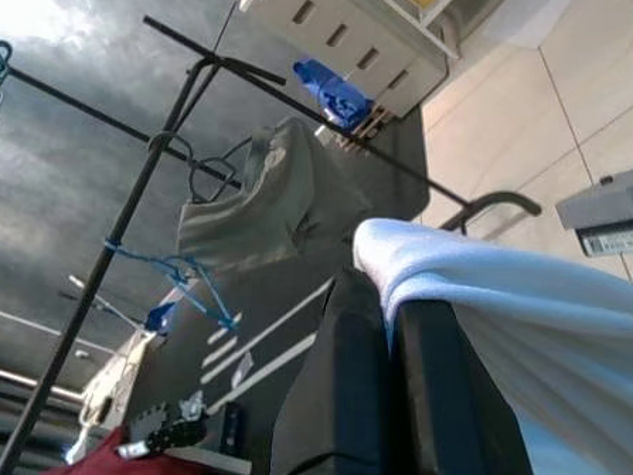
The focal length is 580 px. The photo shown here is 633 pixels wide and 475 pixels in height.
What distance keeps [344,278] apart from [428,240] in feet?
0.053

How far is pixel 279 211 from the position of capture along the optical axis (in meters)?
1.065

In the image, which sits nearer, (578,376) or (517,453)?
(517,453)

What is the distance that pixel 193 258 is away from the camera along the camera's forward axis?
109.5cm

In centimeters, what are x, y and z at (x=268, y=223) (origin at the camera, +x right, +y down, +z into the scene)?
(-9.0, -2.7, 107.1)

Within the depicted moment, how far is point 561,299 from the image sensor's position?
0.351 feet

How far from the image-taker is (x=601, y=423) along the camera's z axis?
0.374 ft

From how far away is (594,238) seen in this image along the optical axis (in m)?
0.259

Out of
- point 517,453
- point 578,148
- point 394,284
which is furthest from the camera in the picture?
point 578,148

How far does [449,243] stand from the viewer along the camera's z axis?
0.099m

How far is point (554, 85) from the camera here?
5.047 feet

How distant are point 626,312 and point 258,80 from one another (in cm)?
117.9

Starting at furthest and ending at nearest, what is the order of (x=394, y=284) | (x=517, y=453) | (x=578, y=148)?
(x=578, y=148) → (x=394, y=284) → (x=517, y=453)

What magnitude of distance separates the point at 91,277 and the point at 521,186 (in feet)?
3.576

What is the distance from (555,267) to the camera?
107 millimetres

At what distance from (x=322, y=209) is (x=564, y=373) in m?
0.984

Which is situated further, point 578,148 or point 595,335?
point 578,148

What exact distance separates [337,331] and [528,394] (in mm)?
51

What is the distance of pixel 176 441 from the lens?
1.563m

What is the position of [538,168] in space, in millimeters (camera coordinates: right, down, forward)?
(573, -179, 1438)

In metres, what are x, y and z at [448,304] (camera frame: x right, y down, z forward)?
(0.021, 0.010, 0.089)

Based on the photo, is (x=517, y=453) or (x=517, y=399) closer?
(x=517, y=453)

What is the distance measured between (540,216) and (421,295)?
1370mm
